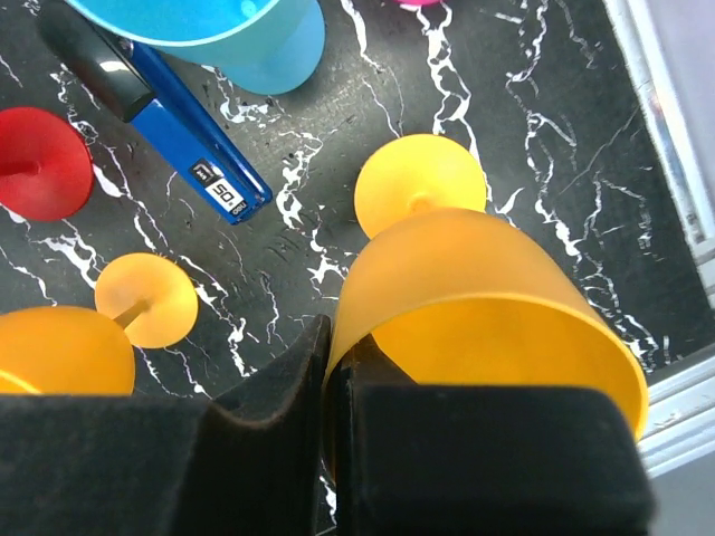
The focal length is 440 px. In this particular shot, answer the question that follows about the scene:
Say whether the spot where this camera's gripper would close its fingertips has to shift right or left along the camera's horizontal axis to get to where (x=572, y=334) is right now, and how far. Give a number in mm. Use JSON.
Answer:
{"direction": "right", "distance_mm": 73}

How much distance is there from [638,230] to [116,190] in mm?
375

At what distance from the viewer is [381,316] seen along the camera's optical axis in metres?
0.10

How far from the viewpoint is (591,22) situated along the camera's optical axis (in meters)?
0.28

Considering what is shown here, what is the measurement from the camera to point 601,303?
338 mm

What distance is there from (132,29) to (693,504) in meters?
0.54

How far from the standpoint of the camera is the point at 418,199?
243 millimetres

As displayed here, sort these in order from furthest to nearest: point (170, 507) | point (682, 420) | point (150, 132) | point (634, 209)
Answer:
point (682, 420) → point (634, 209) → point (150, 132) → point (170, 507)

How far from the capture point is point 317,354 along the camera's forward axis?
0.10 metres

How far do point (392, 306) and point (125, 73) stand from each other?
0.22 metres

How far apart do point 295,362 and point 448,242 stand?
5.2 centimetres

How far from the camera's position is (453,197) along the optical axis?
0.24 m

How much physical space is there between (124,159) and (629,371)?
1.013 ft

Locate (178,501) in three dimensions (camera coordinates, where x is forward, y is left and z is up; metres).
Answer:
(0.029, 0.012, -0.015)

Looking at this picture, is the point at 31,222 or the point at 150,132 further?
the point at 31,222

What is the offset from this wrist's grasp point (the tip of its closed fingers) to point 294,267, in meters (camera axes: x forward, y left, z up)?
(0.171, 0.038, 0.020)

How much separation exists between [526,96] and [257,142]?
7.22 inches

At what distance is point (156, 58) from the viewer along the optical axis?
0.27 m

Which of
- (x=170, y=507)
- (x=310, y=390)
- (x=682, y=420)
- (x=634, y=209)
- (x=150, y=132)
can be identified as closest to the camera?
(x=170, y=507)

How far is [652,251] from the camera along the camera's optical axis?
1.077 ft

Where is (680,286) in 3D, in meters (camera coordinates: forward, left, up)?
(0.337, -0.250, -0.011)

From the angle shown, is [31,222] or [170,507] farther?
[31,222]

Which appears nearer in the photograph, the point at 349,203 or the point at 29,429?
the point at 29,429

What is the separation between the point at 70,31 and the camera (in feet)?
0.72

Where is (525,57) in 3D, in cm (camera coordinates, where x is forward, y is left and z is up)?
(28.6, -11.0, 14.1)

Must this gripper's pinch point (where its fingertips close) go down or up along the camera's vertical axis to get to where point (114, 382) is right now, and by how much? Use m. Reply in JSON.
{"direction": "down", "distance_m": 0.034}

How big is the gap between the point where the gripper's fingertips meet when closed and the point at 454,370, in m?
0.05
